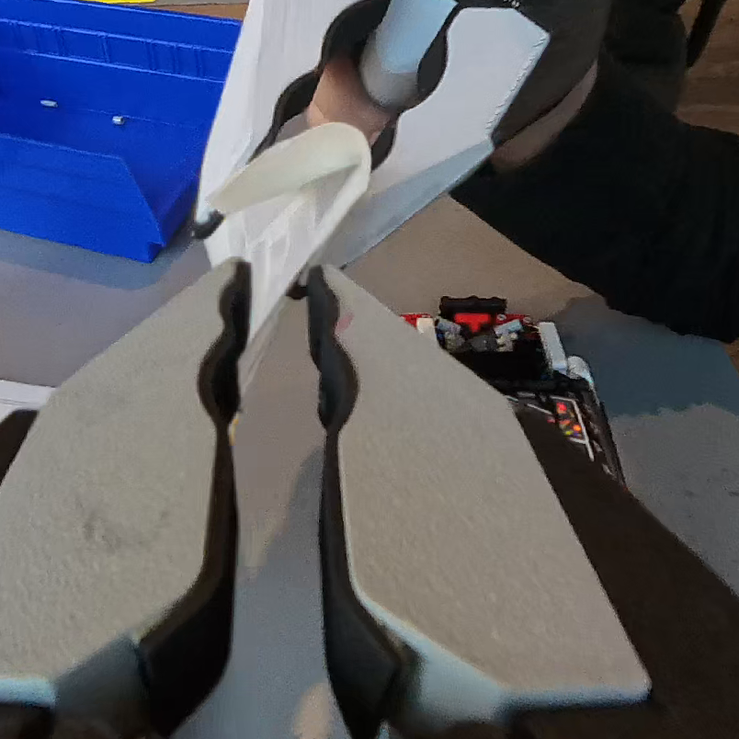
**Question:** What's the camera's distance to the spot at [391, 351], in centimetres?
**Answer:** 10.7 cm

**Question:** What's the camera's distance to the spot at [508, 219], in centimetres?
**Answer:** 40.5 cm

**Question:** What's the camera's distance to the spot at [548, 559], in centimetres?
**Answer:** 7.9 cm

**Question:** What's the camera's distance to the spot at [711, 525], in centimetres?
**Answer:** 42.6 cm

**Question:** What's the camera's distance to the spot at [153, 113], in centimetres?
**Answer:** 66.0 cm

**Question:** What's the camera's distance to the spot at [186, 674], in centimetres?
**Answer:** 7.2 cm

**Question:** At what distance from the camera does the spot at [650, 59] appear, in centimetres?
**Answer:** 123.4 cm

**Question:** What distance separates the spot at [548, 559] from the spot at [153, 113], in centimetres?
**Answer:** 67.4 cm

